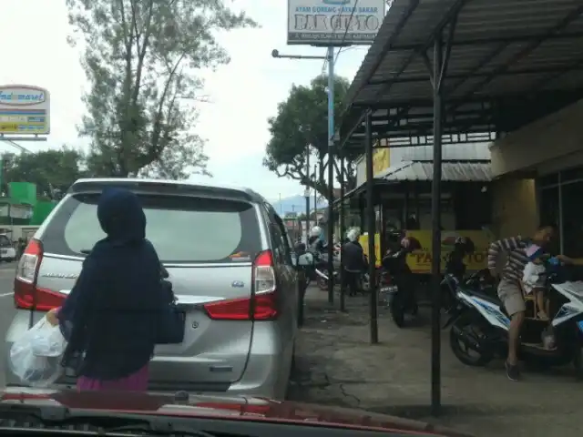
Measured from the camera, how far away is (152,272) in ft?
12.8

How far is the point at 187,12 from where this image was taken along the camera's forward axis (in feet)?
94.8

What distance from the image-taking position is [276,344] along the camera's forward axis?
4520 mm

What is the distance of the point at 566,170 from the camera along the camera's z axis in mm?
12891

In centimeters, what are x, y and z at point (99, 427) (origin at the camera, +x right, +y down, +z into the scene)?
(-58, 63, 228)

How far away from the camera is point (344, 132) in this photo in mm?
12000

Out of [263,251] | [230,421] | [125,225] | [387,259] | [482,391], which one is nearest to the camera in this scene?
[230,421]

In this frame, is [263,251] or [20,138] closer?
[263,251]

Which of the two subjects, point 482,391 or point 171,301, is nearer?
point 171,301

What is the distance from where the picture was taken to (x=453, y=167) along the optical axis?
16.2 meters

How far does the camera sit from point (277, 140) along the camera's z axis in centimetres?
4284

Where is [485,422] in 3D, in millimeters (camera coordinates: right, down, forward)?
(1581, 1670, 6203)

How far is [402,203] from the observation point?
17391 millimetres

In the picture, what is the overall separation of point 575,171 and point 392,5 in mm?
7688

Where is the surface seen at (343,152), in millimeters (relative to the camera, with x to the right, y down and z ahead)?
(1042, -1314, 15109)

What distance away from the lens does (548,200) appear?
1398 cm

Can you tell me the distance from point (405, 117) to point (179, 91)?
19360 mm

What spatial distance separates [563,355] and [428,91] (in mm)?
3552

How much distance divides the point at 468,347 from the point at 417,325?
3.86 m

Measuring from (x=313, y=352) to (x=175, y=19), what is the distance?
21.4 m

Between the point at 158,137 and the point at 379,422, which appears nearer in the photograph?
the point at 379,422

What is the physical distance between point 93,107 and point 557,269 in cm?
2257

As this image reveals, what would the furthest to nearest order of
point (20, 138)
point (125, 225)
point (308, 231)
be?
point (20, 138) > point (308, 231) > point (125, 225)
